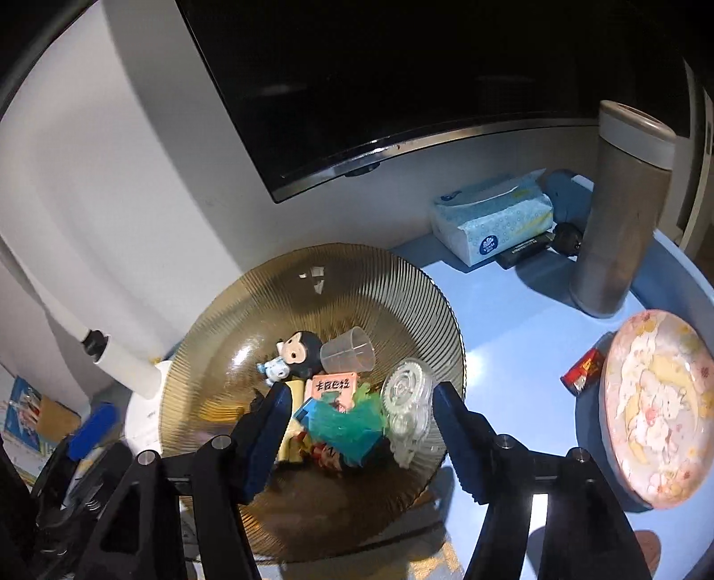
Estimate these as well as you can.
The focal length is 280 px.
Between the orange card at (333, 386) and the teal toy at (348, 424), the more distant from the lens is the orange card.
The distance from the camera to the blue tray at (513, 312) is 24cm.
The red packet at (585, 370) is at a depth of 17cm.
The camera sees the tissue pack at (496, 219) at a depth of 25cm.
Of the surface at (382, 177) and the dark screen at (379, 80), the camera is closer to the dark screen at (379, 80).
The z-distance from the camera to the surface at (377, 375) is 23cm.
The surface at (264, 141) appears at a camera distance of 13cm.
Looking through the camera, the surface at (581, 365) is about 18cm away.
